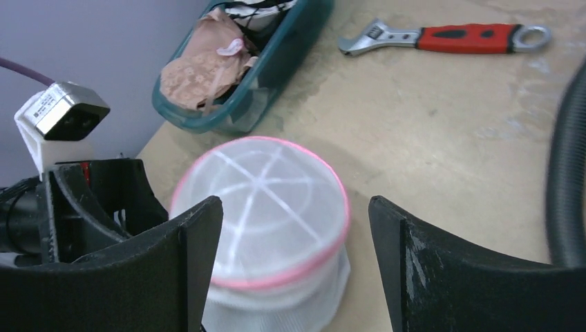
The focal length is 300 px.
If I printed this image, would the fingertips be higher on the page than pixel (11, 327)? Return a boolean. True.
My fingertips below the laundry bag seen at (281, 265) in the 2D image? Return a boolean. False.
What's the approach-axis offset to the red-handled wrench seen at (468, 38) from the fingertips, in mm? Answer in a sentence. The remaining forward travel before the fingers are even with the red-handled wrench seen at (468, 38) is 247 mm.
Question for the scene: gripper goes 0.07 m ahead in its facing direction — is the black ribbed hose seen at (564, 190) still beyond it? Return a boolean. false
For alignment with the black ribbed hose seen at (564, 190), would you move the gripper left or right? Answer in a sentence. To grasp the black ribbed hose seen at (564, 190), the jaws have to slide right.
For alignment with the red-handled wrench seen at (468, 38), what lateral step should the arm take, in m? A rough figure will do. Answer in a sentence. For the fingers to line up with the red-handled wrench seen at (468, 38), the hand should shift 0.20 m right.
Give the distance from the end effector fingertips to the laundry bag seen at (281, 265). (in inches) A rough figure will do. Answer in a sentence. Right now, the laundry bag seen at (281, 265) is 3 in from the gripper tips.
